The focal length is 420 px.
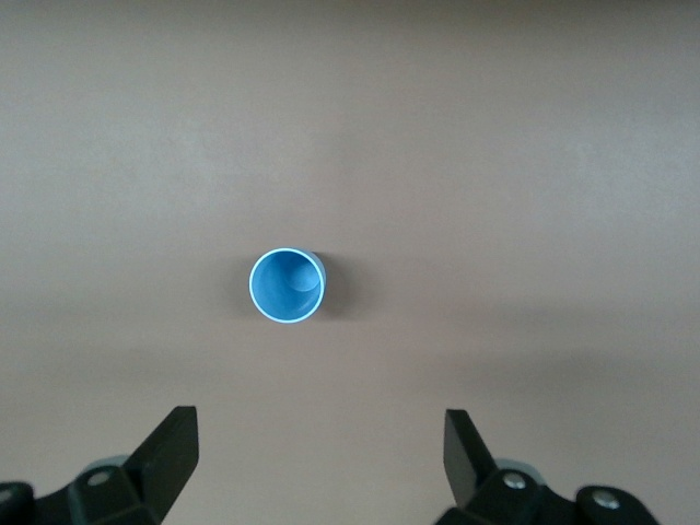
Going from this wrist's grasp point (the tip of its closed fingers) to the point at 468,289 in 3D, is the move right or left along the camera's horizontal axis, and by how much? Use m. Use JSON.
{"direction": "right", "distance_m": 0.157}

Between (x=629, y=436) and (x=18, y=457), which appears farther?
(x=18, y=457)

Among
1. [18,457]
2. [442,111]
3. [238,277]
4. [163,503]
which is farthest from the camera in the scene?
[18,457]

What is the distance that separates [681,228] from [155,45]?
0.689 meters

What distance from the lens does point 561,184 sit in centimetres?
51.7

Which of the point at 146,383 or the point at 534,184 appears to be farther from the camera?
the point at 146,383

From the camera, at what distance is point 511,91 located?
1.666 feet

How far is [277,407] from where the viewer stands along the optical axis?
1.854 feet

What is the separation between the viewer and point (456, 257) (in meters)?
0.532

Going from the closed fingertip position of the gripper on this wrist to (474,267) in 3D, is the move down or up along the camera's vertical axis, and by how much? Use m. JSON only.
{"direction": "up", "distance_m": 0.056}

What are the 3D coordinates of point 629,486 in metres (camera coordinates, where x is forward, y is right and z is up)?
(0.554, 0.365, -0.293)

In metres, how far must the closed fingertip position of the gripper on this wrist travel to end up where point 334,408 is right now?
0.419

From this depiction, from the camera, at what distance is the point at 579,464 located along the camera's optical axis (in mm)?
554

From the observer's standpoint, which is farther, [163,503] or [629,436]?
[629,436]

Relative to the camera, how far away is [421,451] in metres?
0.562

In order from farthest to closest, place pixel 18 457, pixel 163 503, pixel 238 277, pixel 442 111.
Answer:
pixel 18 457, pixel 238 277, pixel 442 111, pixel 163 503

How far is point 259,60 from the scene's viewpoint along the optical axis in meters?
0.518

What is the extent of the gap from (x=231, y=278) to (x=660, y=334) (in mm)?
551

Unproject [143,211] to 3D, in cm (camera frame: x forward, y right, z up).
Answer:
(54.4, -27.0, 6.8)

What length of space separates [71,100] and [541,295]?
0.646 meters

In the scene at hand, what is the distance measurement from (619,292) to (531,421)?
0.200 metres

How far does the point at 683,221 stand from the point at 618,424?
270 millimetres

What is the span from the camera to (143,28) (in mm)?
520

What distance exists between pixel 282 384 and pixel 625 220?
481mm

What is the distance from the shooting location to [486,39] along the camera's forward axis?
0.503m

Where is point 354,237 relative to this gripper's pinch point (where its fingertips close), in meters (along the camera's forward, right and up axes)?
(0.372, 0.013, 0.093)

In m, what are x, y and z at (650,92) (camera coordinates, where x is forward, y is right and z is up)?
(0.501, 0.356, 0.205)
